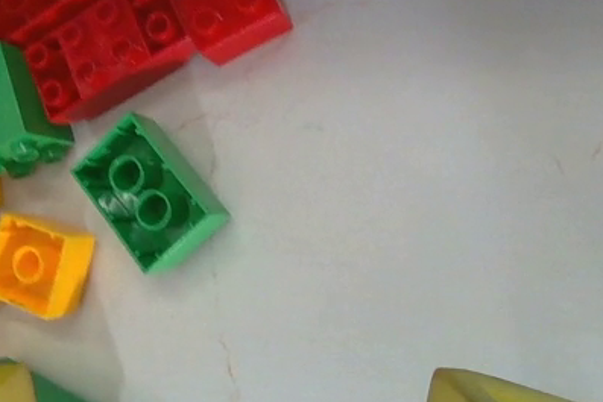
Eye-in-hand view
Question: If the red lego brick @ 228,2 tows the green brick @ 137,176 behind it, which way is the pair heading in the image, right or left? Answer in JSON.
Answer: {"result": "right"}

Question: To shift a digital zoom from framing the green brick @ 137,176 to framing the red lego brick @ 228,2, which horizontal direction must the view pan in the image, right or left? Answer in JSON.
Answer: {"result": "right"}

Question: If you rotated this photo by 180 degrees, would the green lego @ 2,126 be the higher of the two, compared with the red lego brick @ 228,2? Answer in JSON.
Answer: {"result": "yes"}

